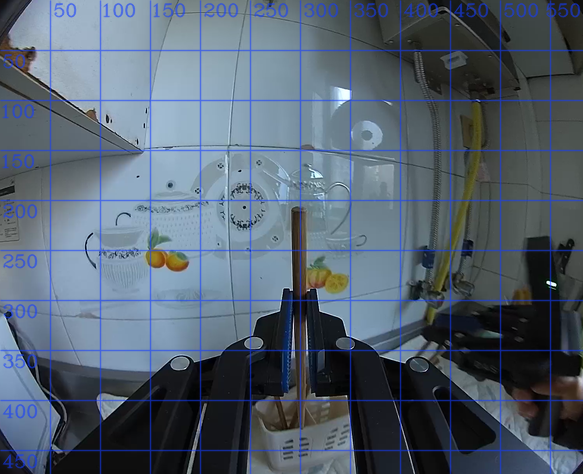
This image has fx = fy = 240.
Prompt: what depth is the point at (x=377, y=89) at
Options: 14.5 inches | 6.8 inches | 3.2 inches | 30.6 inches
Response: 14.5 inches

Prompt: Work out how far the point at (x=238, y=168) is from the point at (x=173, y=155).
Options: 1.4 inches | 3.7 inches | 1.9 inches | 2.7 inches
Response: 3.7 inches

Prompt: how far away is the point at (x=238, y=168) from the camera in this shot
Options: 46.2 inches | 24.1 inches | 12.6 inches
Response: 12.6 inches

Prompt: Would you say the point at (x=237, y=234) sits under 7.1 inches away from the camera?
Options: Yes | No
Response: No

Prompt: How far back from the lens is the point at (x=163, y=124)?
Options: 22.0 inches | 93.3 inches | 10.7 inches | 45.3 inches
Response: 10.7 inches

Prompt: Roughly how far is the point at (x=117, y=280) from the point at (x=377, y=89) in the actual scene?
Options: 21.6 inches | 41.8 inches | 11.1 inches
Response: 21.6 inches

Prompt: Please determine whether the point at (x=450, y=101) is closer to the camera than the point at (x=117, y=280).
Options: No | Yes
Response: No

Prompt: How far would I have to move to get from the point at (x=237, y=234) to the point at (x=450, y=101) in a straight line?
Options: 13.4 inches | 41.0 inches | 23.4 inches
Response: 23.4 inches

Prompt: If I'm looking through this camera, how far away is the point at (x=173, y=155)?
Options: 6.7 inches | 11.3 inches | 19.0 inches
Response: 11.3 inches

